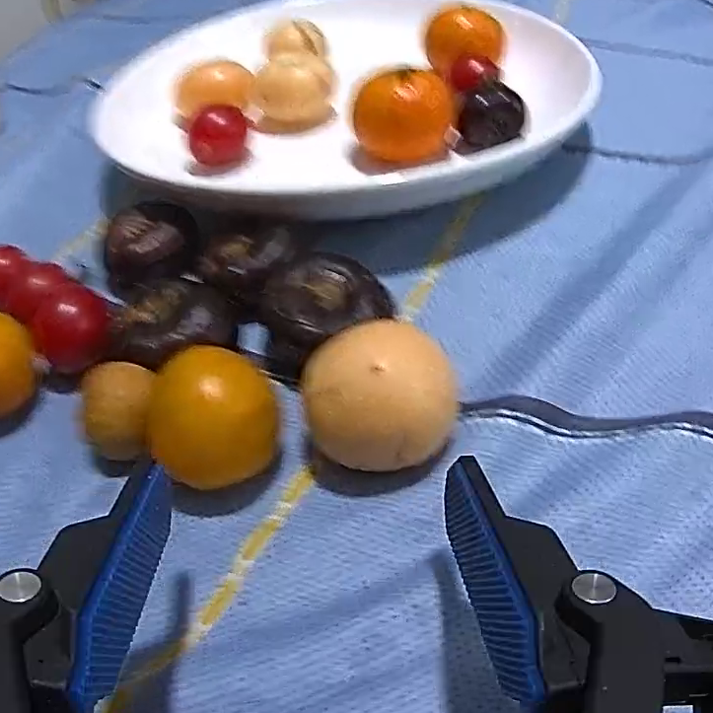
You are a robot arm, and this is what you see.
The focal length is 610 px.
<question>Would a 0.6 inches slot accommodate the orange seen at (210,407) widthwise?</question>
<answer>no</answer>
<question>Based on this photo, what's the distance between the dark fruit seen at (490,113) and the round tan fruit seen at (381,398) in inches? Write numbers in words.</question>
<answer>six inches</answer>
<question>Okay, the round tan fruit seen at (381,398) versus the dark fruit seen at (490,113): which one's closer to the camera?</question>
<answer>the round tan fruit</answer>
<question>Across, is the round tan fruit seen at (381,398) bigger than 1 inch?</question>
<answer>yes</answer>
